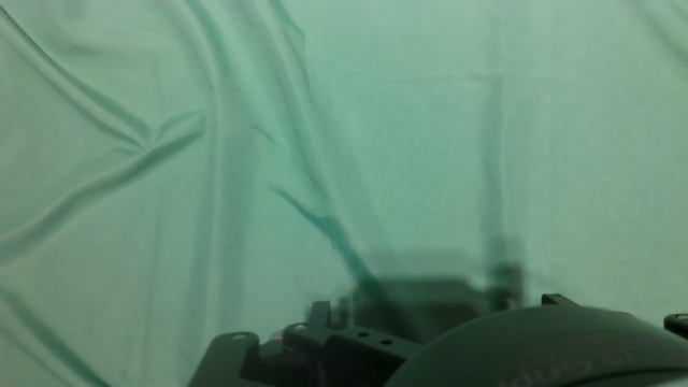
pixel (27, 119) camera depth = 0.426 m
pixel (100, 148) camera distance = 0.425 m
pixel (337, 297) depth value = 0.429 m
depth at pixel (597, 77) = 0.421 m
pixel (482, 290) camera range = 0.427 m
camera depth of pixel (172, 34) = 0.424 m
